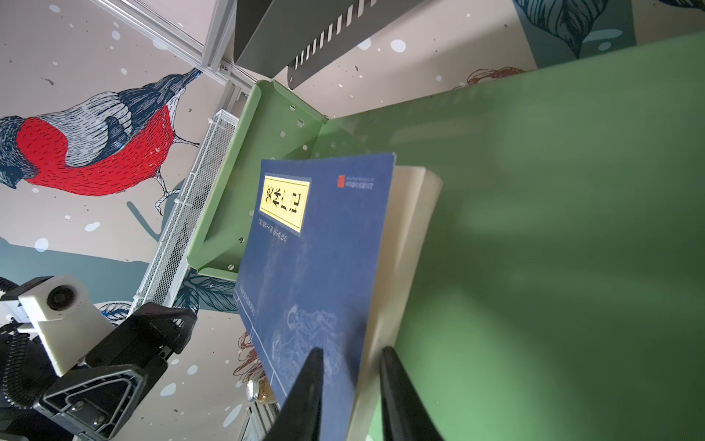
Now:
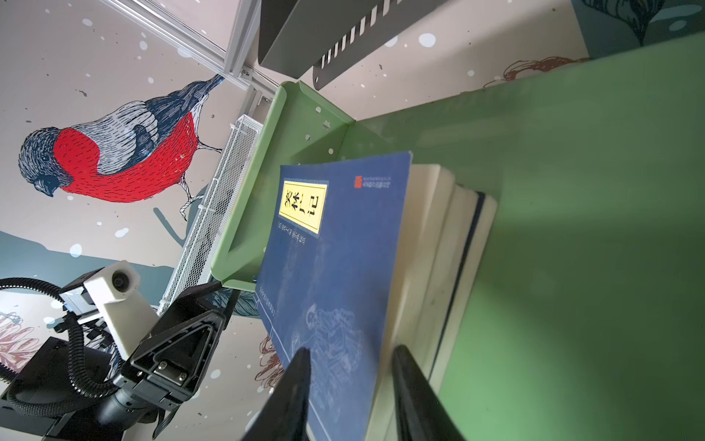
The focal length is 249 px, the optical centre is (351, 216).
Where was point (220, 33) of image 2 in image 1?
[197, 26]
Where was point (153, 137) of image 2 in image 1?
[126, 129]
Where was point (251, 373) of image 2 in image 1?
[229, 368]
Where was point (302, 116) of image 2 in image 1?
[276, 113]
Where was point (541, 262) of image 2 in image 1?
[462, 240]
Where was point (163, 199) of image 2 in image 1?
[137, 193]
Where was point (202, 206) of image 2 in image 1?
[178, 201]
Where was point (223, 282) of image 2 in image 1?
[198, 272]
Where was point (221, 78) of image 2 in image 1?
[199, 72]
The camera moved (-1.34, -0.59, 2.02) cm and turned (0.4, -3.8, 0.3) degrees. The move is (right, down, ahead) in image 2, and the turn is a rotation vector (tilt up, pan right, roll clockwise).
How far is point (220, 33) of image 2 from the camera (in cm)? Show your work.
Match in image 1: (197, 26)
Lens distortion: small, but non-square pixels can throw off triangulation
Estimated depth ~ 49.9 cm
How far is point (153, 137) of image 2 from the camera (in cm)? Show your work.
Match in image 1: (126, 129)
Lens distortion: small
Corrected for the turn = (126, 129) rotated by (-0.4, 3.8, -0.3) degrees = (154, 137)
Parallax in x = 154 - 153 = 1 px, too small to triangulate
Estimated depth ~ 53.4 cm
